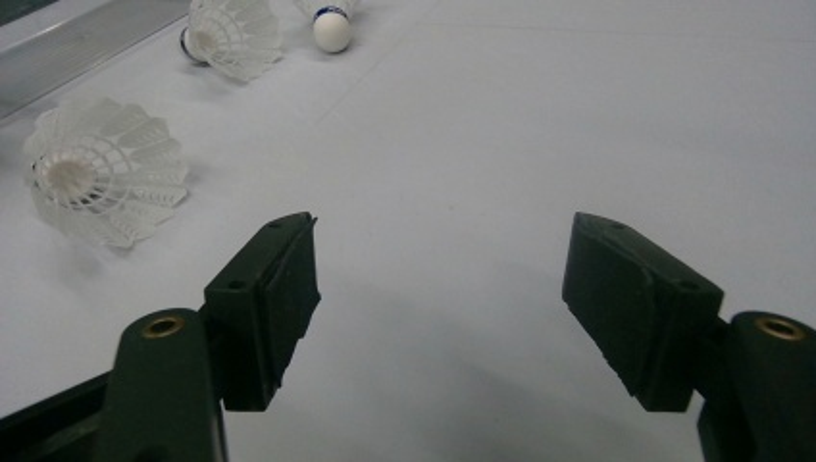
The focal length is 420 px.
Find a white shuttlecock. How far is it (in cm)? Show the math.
Position in the image: (106, 176)
Opposite edges: (89, 238), (119, 105)
Span in pixels = sqrt((119 - 89)**2 + (238 - 105)**2) = 136 px
Actual span ~ 5.9 cm
Distance from the camera = focal length * actual span / span in pixels = 420 * 5.9 / 136 = 18.2 cm
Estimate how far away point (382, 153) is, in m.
0.208
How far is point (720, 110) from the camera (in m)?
0.196
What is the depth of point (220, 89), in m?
0.283
